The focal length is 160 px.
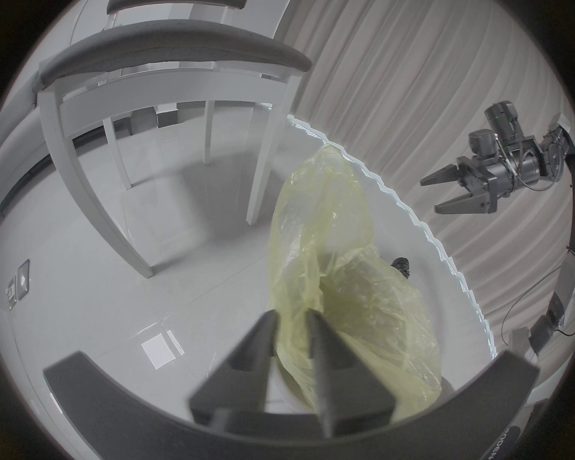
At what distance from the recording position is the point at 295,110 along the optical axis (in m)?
1.363

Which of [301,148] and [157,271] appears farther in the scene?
[301,148]

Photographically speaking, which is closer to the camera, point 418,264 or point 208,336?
point 208,336

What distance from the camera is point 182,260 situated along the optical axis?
0.355 metres

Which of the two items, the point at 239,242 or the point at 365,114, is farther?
the point at 365,114

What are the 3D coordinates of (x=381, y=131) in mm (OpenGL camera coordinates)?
(724, 773, -974)

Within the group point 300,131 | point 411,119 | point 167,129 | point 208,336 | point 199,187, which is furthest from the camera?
point 300,131

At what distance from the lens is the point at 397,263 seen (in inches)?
15.97

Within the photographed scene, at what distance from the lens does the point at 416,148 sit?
842mm

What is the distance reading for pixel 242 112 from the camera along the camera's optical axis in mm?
1163

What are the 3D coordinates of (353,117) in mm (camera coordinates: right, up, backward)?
(544, 947, -1066)

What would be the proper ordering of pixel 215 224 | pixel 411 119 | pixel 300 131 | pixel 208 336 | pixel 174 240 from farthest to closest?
pixel 300 131 > pixel 411 119 > pixel 215 224 > pixel 174 240 > pixel 208 336

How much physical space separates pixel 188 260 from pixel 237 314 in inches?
7.41

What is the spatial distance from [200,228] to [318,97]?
153.8 centimetres

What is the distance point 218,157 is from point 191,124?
1.572 feet

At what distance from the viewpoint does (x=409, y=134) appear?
2.749 ft

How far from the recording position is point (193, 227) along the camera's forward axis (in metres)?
0.419

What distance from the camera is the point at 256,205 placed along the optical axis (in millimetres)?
429

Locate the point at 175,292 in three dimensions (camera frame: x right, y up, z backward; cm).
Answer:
(-27.1, -14.9, -30.5)

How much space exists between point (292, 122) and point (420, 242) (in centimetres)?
155.8

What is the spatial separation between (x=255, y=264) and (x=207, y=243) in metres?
0.149

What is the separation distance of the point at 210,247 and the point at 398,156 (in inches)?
53.48

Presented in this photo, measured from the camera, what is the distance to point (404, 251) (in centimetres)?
72.2
